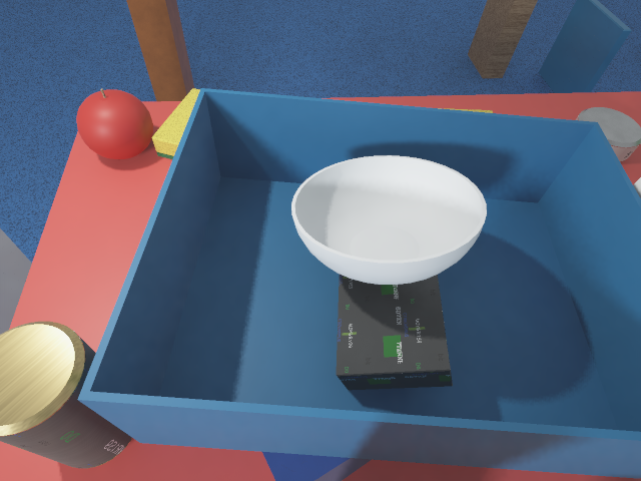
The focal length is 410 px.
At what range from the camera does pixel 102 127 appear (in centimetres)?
45.2

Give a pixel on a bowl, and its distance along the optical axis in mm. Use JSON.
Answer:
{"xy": [389, 217], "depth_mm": 399}

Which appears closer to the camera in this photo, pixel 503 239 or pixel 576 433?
pixel 576 433

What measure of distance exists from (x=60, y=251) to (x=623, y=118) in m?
0.73

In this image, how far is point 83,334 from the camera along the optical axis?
0.37 meters

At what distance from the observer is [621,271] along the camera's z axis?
35.9cm

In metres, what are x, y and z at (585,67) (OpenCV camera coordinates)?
(1.158, -0.755, 1.790)

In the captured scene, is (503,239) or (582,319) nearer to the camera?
(582,319)

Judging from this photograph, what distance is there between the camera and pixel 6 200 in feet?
4.57

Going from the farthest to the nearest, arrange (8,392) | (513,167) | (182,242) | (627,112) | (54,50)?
(54,50) → (627,112) → (513,167) → (182,242) → (8,392)

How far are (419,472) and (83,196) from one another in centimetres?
44.5

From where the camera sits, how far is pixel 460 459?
30.6cm

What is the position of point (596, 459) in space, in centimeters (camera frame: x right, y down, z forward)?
(18.8, 14.9, 28.0)

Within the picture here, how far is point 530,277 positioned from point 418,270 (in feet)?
0.72

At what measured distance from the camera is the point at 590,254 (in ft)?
1.32

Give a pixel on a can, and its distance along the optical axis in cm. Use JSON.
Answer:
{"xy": [51, 396], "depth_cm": 22.6}

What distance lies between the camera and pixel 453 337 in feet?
1.28

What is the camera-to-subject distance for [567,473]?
0.33 metres

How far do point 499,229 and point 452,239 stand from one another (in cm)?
15.7
